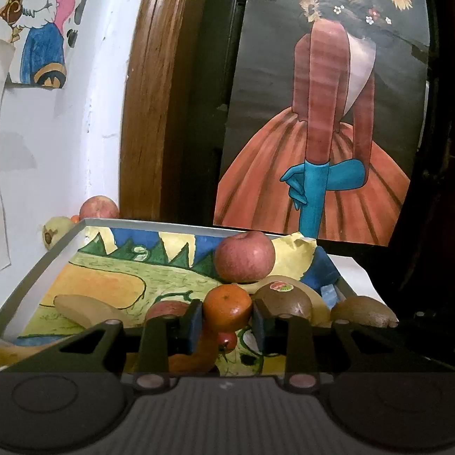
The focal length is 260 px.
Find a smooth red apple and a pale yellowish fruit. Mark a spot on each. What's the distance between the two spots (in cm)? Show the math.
Smooth red apple: pixel (244, 257), depth ≈ 28.5 cm
Pale yellowish fruit: pixel (55, 231), depth ≈ 29.7 cm
Difference in the image plane ≈ 25.6 cm
Depth difference = 29.7 − 28.5 = 1.2 cm
Distance = √(difference in the image plane² + depth difference²) = √(25.6² + 1.2²) = 25.6 cm
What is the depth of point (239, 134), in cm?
60.1
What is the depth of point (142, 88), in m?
0.355
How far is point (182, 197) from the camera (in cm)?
66.8
